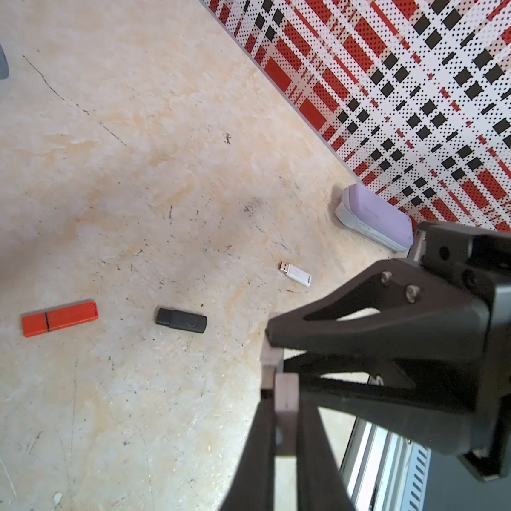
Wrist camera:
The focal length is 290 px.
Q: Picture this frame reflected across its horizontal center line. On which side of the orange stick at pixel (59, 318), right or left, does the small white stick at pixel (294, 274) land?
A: right
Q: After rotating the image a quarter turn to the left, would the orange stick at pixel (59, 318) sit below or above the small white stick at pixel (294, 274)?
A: below
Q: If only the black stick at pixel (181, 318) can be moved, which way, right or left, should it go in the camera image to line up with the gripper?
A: right
